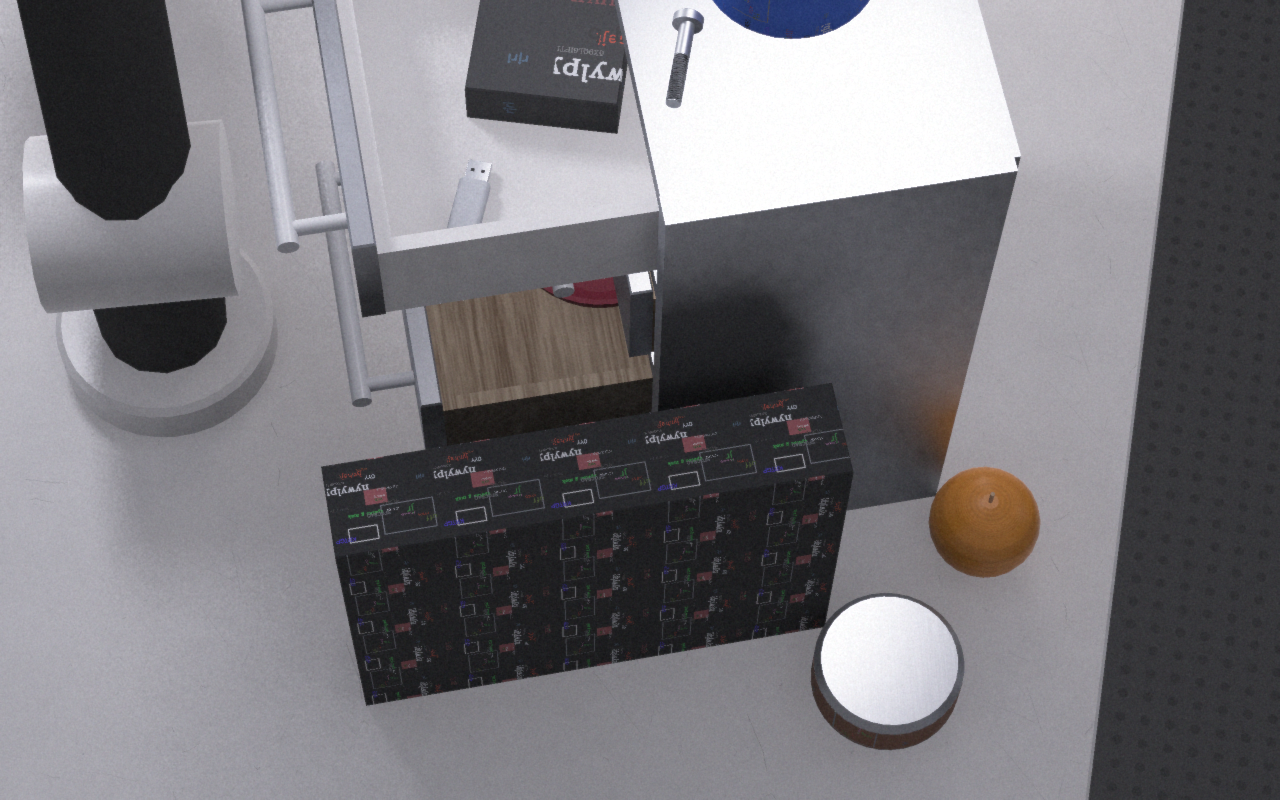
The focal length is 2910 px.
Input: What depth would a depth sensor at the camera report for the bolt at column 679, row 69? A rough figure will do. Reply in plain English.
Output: 5 feet from the camera.
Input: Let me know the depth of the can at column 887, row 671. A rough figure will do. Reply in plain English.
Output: I'd estimate 5 feet.
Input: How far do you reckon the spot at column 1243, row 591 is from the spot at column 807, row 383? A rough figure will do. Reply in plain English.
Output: Looks like 4 feet.
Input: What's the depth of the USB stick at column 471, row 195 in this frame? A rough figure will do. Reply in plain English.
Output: The depth is 5 feet.
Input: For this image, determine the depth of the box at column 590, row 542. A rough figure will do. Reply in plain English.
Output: The camera is 5 feet from the box at column 590, row 542.
